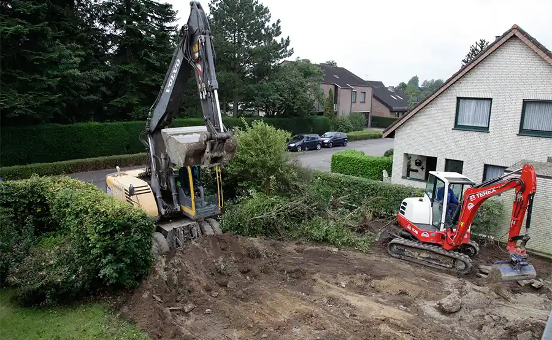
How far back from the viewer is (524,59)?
1425 cm

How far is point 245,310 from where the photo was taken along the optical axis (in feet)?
28.3

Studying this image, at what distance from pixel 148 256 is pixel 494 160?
13162 millimetres

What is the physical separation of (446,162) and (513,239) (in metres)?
7.69

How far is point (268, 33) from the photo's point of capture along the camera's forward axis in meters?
35.4

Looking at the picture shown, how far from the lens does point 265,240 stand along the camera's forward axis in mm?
12250

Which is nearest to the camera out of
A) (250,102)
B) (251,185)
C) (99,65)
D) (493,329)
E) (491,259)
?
(493,329)

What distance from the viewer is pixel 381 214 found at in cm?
1518

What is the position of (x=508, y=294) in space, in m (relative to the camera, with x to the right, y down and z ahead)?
(5.65, 3.02, 9.51)

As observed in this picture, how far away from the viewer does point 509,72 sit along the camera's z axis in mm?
14602

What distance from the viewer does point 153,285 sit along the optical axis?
9180mm

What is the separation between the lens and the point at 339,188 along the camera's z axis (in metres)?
16.6

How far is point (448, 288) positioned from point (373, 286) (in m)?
1.91

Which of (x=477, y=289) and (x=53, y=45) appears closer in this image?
(x=477, y=289)

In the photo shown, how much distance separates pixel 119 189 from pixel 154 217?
1.55 metres

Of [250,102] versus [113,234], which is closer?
[113,234]

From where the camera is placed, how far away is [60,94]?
78.5ft

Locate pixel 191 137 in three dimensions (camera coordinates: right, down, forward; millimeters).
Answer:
(-2353, -909, 10828)

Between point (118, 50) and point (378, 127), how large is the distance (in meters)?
39.8

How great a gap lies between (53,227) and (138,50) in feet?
67.8

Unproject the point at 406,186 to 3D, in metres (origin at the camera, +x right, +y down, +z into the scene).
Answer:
(4.96, 0.64, 14.80)

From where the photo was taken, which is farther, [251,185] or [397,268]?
[251,185]

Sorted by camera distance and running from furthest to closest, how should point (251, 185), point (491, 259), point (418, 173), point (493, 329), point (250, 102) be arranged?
1. point (250, 102)
2. point (418, 173)
3. point (251, 185)
4. point (491, 259)
5. point (493, 329)
